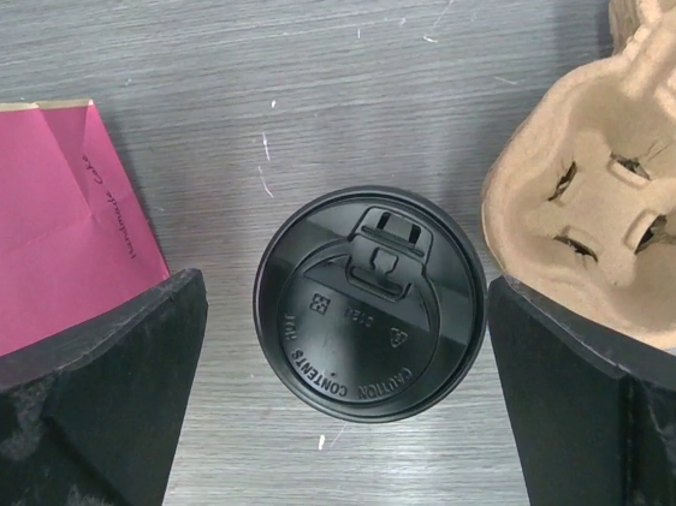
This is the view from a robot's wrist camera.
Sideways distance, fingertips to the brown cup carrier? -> Right by 13.8 centimetres
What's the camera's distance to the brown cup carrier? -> 24.2 centimetres
